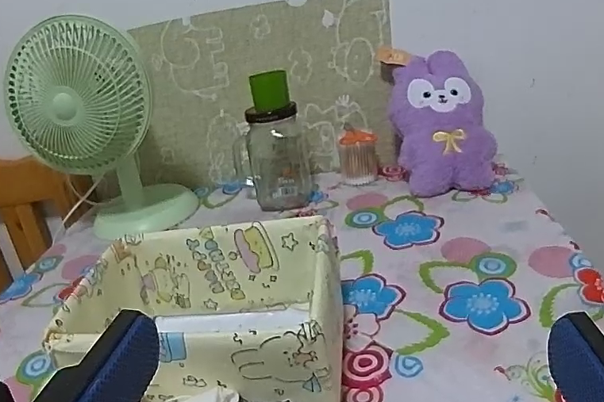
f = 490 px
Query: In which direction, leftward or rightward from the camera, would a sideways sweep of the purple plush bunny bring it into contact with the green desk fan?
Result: leftward
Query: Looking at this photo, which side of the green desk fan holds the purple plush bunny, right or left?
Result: right
